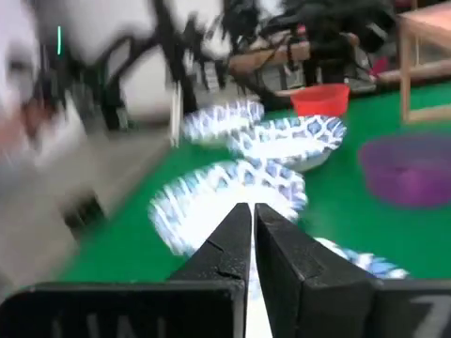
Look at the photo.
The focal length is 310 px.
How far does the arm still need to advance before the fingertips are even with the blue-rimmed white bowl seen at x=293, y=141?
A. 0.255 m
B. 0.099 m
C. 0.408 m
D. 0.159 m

C

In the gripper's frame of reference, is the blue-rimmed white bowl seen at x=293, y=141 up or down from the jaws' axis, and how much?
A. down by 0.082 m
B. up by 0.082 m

A

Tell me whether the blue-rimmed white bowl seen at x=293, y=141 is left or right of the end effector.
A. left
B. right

B

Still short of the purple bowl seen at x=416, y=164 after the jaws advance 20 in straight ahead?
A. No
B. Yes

A

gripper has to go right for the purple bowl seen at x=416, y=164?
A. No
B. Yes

B

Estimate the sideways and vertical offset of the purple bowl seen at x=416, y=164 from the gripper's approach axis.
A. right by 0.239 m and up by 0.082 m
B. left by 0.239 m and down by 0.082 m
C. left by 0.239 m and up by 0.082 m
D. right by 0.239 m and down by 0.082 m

D

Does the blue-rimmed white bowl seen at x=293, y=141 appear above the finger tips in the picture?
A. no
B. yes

B

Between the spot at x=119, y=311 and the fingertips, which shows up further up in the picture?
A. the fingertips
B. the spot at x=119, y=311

A

